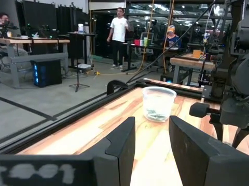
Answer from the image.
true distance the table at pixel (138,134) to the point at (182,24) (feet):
14.3
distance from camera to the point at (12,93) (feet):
9.4
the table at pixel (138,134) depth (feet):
1.4
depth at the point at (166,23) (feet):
14.0
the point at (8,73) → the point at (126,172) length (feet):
12.4
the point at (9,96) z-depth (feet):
8.9
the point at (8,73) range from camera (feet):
10.5
